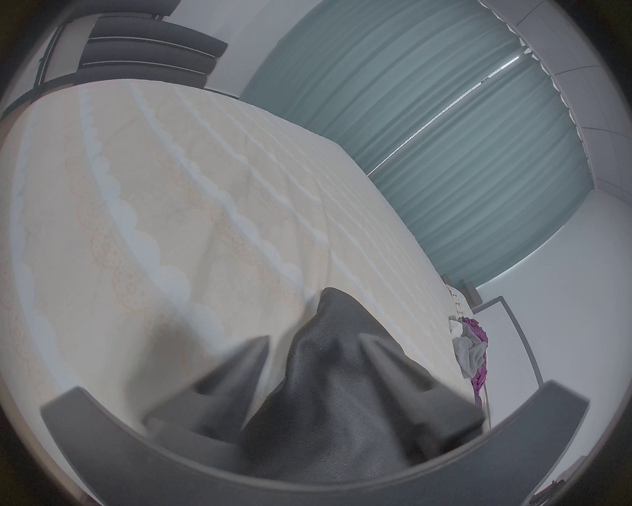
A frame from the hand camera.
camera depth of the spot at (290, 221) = 186 mm
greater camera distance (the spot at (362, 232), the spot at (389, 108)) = the spot at (389, 108)
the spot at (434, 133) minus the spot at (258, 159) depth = 817 mm
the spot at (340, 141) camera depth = 1340 mm
